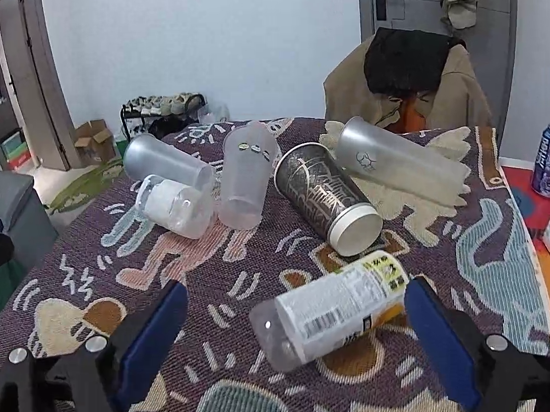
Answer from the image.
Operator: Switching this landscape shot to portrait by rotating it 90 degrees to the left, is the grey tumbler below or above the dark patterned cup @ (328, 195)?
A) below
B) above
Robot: A
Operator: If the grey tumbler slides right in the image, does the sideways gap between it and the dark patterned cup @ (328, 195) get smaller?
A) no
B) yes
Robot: B
